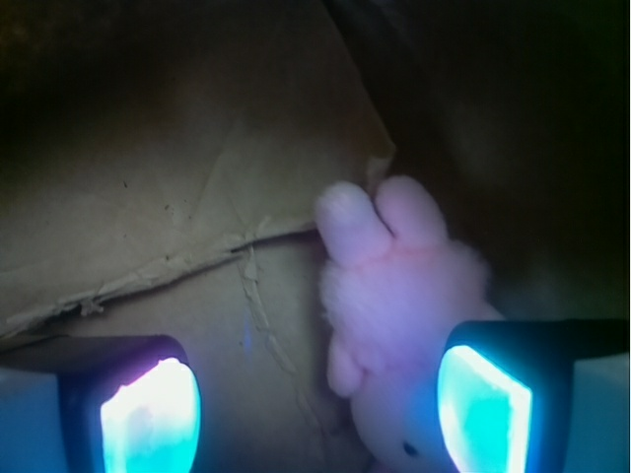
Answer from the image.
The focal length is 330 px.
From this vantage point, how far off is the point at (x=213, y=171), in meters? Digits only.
0.114
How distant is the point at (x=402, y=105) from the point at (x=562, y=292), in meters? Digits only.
0.075
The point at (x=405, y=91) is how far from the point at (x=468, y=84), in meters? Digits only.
0.020
